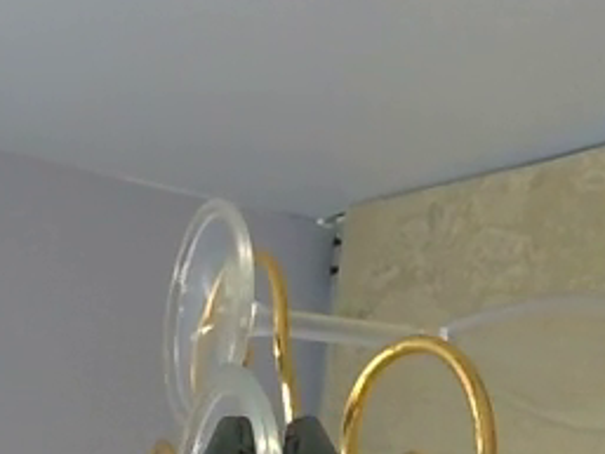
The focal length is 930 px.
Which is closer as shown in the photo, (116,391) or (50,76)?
(50,76)

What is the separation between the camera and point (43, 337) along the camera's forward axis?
84.4 cm

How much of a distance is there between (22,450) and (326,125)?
1.338 feet

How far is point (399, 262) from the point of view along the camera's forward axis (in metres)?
0.824

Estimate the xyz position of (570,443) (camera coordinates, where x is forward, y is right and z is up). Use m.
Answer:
(0.598, 0.176, -0.142)

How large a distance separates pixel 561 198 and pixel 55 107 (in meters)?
0.383

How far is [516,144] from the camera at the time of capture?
26.91 inches

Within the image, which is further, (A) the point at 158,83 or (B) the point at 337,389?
(B) the point at 337,389

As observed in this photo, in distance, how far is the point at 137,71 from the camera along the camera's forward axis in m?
0.628

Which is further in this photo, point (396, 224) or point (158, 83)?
point (396, 224)

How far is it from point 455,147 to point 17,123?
356 millimetres

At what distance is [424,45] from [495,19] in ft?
0.175

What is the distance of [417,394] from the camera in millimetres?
758

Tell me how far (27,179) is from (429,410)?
0.422 metres

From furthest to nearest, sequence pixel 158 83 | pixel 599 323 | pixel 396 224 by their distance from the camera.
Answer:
1. pixel 396 224
2. pixel 158 83
3. pixel 599 323

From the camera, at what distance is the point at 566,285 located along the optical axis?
63.4 centimetres

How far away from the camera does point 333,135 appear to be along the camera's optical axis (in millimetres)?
709

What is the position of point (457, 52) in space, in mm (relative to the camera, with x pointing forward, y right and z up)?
(543, 88, 98)

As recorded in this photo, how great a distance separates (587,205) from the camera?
0.631 metres

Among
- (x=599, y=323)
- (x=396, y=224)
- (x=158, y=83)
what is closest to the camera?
(x=599, y=323)

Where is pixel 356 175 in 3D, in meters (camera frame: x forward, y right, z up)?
(0.809, 0.046, 0.043)

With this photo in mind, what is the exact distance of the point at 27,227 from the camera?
2.793ft

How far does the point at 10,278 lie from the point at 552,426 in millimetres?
496
